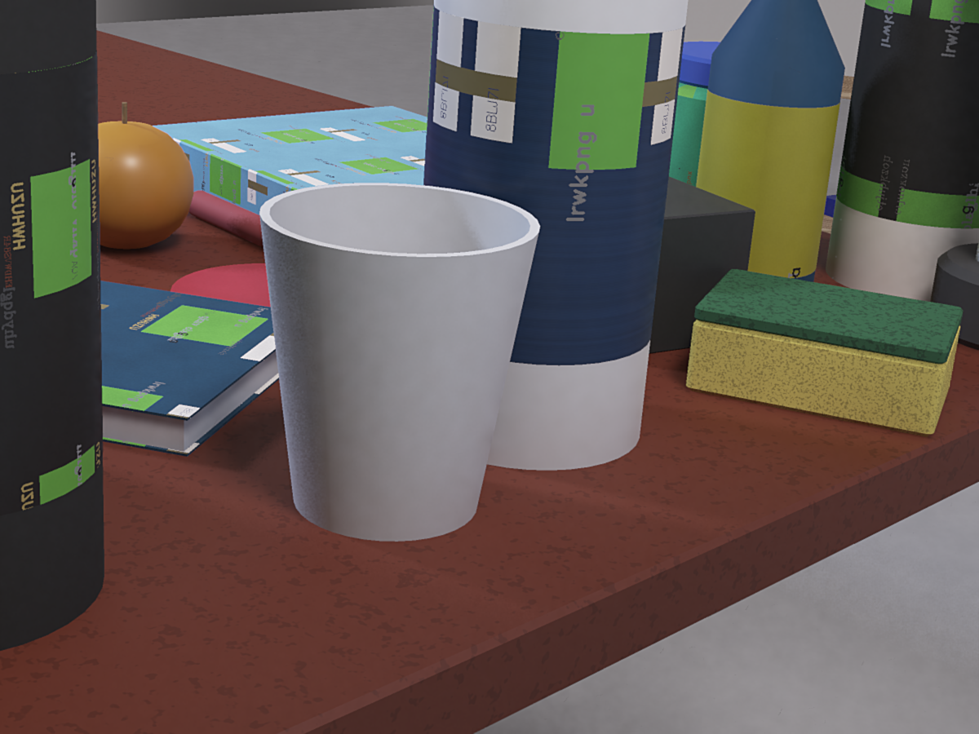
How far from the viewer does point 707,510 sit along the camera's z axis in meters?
0.543

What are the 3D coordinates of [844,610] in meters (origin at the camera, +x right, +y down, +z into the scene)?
(0.423, 0.290, 1.884)

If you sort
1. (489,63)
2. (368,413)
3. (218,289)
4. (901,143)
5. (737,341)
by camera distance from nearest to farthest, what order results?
(368,413)
(489,63)
(737,341)
(218,289)
(901,143)

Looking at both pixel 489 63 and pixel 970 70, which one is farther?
pixel 970 70

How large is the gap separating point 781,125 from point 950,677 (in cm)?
117.6

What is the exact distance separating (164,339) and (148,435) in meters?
0.074

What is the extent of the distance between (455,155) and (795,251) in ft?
0.894

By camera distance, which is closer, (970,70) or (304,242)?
(304,242)

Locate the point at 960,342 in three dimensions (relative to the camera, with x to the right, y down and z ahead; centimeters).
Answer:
(21.9, -1.1, 73.6)

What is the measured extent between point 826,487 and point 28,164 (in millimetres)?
310

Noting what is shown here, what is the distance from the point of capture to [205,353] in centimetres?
61.1

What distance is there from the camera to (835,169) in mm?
4227

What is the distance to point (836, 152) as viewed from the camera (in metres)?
4.442

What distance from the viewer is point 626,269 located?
550 millimetres

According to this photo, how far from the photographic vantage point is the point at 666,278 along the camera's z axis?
68.2 cm

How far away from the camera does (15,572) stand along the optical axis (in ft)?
1.383

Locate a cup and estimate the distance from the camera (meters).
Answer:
[392, 348], 0.472 meters

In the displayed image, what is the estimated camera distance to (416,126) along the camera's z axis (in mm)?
970
